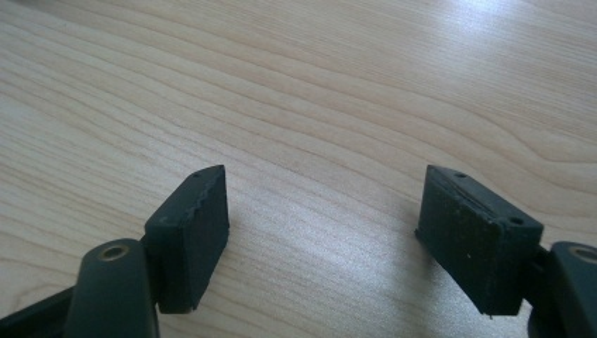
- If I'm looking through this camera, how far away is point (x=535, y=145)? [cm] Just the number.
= 12.2
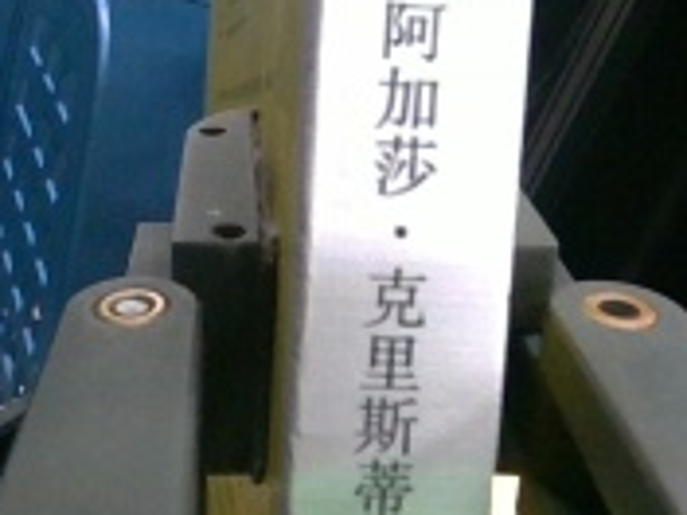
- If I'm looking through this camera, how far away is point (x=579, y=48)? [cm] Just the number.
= 158.7
